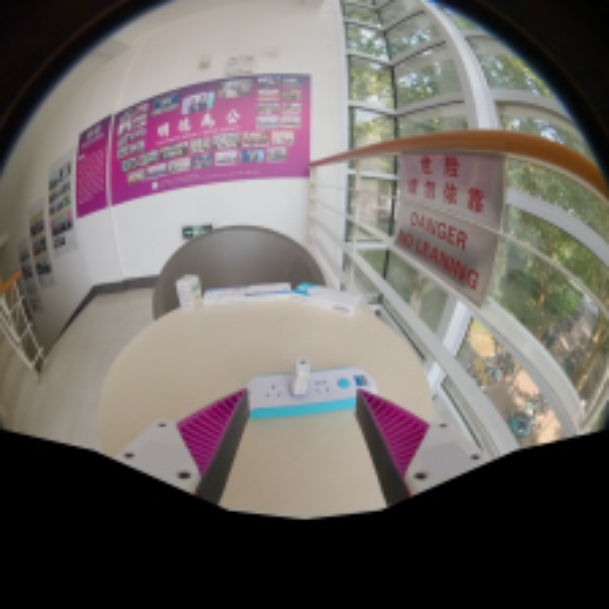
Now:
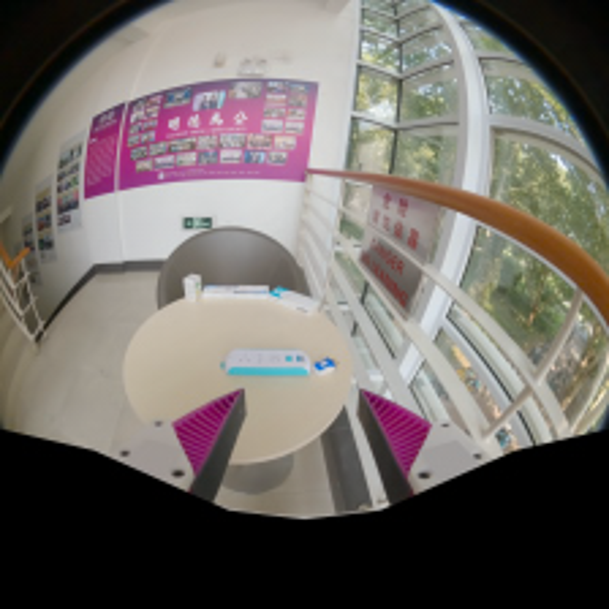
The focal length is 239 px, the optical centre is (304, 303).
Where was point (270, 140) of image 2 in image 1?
[267, 136]
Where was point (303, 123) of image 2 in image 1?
[299, 116]
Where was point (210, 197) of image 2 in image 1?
[209, 202]
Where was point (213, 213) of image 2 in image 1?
[213, 219]
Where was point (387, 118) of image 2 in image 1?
[384, 105]
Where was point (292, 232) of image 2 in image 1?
[301, 232]
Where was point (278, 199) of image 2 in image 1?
[282, 198]
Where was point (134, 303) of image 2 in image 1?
[137, 322]
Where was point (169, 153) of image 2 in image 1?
[161, 161]
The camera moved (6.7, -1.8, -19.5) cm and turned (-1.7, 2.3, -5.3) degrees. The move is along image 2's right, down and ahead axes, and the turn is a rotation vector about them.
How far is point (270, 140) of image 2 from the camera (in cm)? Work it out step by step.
In image 1: (267, 136)
Lens distortion: too large to triangulate
Estimated depth ≈ 194.3 cm
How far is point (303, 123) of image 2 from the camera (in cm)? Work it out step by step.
In image 1: (299, 116)
Lens distortion: too large to triangulate
Estimated depth ≈ 187.7 cm
